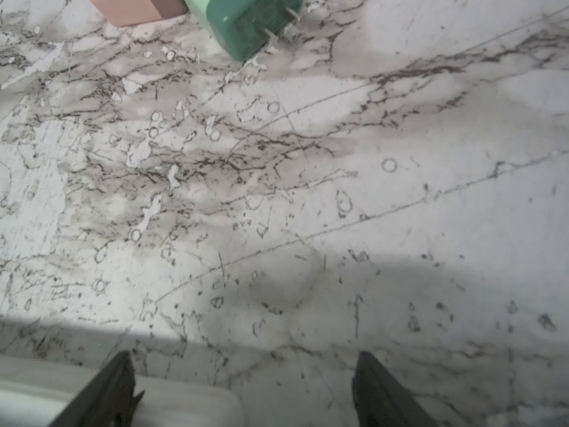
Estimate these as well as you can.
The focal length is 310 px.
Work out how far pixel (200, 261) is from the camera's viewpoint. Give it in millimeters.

Approximately 128 mm.

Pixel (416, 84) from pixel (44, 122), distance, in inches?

Approximately 7.4 in.

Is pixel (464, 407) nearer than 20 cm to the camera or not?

Yes.

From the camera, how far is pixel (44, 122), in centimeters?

Approximately 15.5 cm.

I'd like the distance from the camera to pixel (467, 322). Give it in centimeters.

Approximately 11.2 cm.

